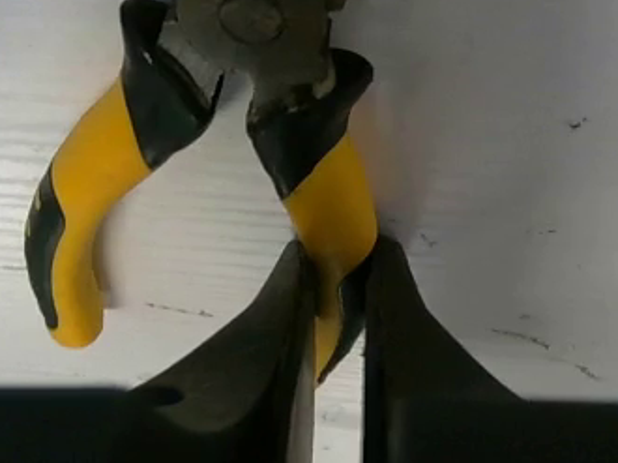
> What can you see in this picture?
A pair of pliers with yellow and black handles rests on a pale, scuffed surface, with one handle between two dark gripper fingers.
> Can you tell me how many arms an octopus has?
An octopus has eight arms.
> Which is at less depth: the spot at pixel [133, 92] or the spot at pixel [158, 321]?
the spot at pixel [133, 92]
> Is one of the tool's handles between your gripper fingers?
Yes, one handle is between the gripper fingers.
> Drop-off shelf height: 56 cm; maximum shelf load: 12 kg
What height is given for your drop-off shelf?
56 cm
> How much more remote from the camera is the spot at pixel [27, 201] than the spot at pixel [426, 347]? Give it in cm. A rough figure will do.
roughly 6 centimeters
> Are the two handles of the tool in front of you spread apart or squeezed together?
The two handles are spread apart.
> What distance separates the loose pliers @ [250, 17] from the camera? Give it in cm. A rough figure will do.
roughly 10 centimeters
